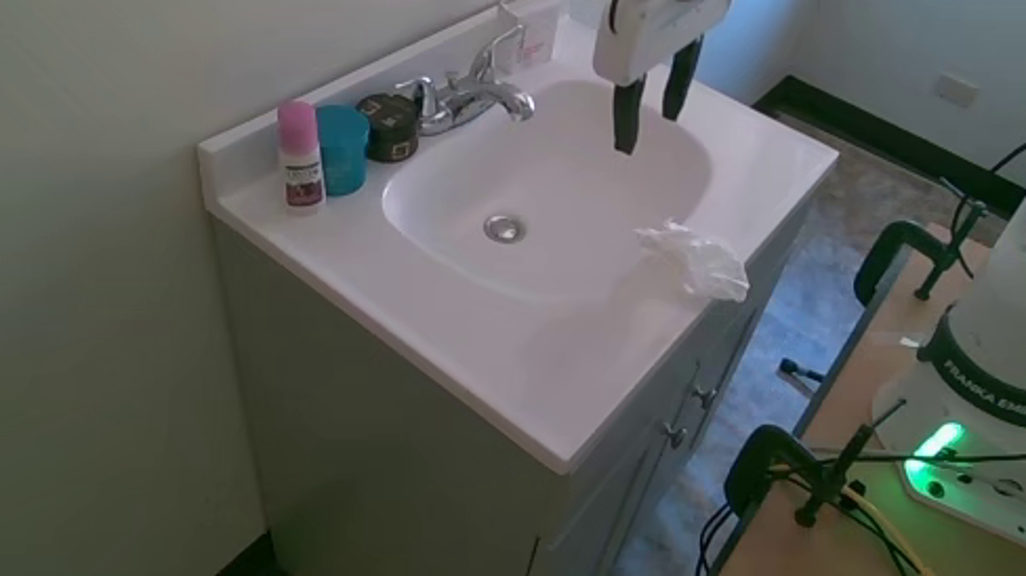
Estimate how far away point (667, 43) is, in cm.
74.7
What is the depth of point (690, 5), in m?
0.76
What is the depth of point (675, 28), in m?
0.75
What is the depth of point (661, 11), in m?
0.71
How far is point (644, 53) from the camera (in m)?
0.72
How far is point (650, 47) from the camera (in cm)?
72.4
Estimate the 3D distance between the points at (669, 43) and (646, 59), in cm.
3.9
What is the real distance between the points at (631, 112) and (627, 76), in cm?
6.6
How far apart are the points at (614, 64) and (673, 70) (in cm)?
15.4
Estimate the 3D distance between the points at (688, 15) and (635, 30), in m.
0.10
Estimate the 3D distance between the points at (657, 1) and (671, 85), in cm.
16.3
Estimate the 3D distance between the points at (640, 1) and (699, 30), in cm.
13.2
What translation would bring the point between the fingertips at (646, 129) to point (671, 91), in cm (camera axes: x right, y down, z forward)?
2.7, -4.0, 0.8
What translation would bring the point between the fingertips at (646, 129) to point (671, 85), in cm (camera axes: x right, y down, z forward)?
2.7, -4.6, 0.5
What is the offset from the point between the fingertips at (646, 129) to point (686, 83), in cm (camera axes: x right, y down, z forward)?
4.1, -4.7, 0.0
